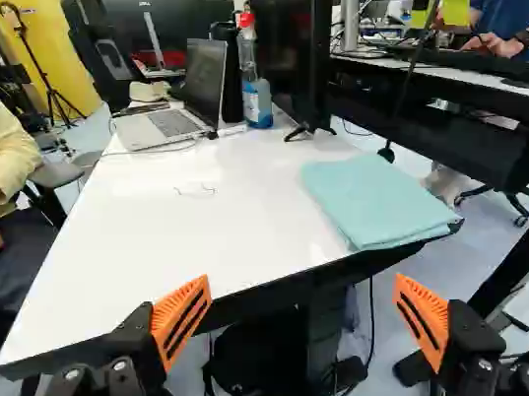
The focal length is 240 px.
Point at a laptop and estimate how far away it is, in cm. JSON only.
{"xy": [162, 127], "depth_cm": 66.5}
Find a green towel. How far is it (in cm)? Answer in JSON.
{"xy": [378, 206], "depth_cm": 36.9}
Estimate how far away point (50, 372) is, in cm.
20.7
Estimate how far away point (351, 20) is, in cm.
73.8
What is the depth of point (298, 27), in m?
0.493
